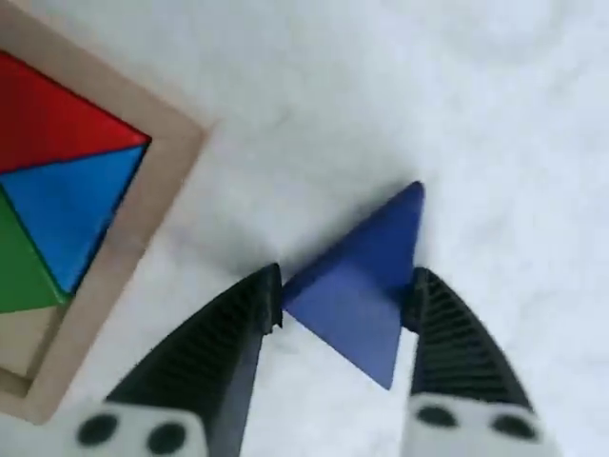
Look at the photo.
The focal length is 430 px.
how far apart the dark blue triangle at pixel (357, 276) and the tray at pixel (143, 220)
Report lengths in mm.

About 54 mm.

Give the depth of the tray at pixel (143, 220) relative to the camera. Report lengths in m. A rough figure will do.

About 0.10 m.

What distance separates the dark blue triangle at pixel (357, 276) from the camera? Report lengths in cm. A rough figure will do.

About 11 cm.

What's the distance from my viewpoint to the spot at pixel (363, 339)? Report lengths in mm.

About 119 mm.

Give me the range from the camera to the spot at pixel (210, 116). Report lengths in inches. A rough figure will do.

About 4 in.

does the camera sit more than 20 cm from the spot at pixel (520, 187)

No.

